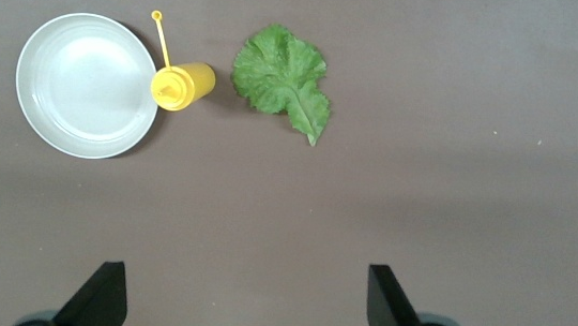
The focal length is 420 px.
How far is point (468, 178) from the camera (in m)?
0.59
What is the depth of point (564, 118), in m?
0.57
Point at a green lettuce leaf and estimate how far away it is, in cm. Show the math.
Position in the image: (278, 68)
Endpoints: (241, 49), (329, 106)
Span in the image = sqrt((329 - 241)^2 + (106 - 49)^2) = 105 px
Real span ≈ 14.4 cm
Depth = focal length * real span / span in the image = 420 * 14.4 / 105 = 57.6 cm
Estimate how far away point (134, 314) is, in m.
0.65
